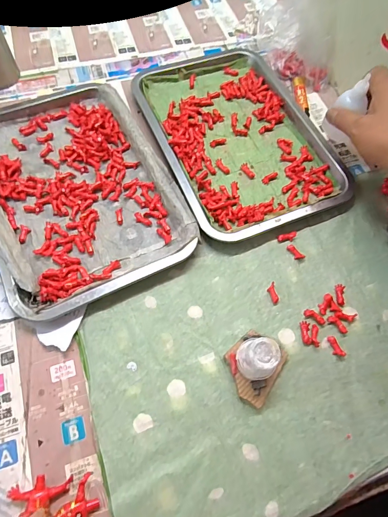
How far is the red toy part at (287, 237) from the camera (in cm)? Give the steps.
Edges: (277, 240), (296, 235)
Physical size ~ 2.4 cm
Size in pixels = sqrt((296 - 277)**2 + (240 - 235)**2) = 20 px
Focal length ~ 330 px
Depth = focal length * physical size / size in pixels = 330 * 2.4 / 20 = 39.6 cm
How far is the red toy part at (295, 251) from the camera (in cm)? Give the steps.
Edges: (287, 245), (302, 259)
Physical size ~ 2.4 cm
Size in pixels = sqrt((302 - 287)**2 + (259 - 245)**2) = 21 px
Depth = focal length * physical size / size in pixels = 330 * 2.4 / 21 = 37.7 cm
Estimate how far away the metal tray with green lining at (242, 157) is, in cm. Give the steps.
Edges: (197, 57), (285, 225)
Physical size ~ 26.2 cm
Size in pixels = sqrt((285 - 197)**2 + (225 - 57)**2) = 190 px
Depth = focal length * physical size / size in pixels = 330 * 26.2 / 190 = 45.5 cm
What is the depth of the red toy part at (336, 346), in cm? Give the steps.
Edges: (328, 336), (342, 357)
Physical size ~ 2.7 cm
Size in pixels = sqrt((342 - 328)**2 + (357 - 336)**2) = 25 px
Depth = focal length * physical size / size in pixels = 330 * 2.7 / 25 = 35.6 cm
